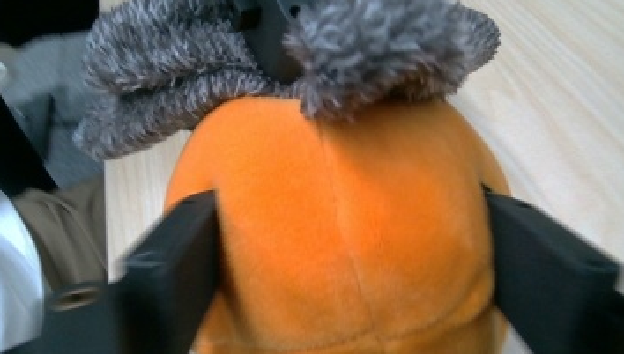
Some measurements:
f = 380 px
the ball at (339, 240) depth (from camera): 7.3 cm
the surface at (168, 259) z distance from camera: 6.2 cm
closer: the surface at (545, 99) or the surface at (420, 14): the surface at (420, 14)
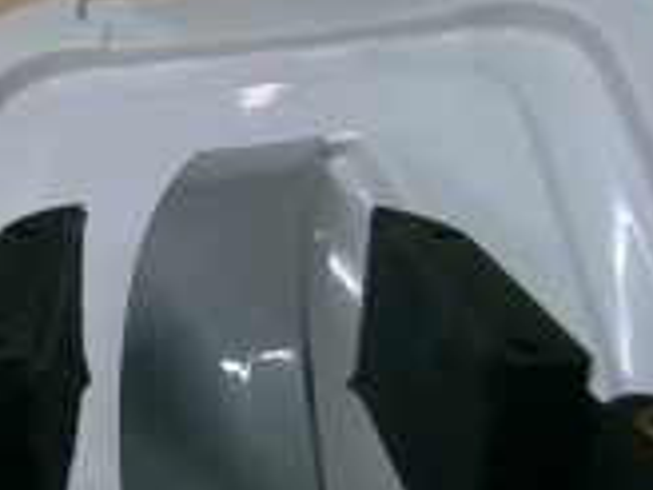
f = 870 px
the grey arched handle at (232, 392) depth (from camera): 11.5 cm
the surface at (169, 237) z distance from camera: 12.0 cm
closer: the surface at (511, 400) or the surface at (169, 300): the surface at (511, 400)
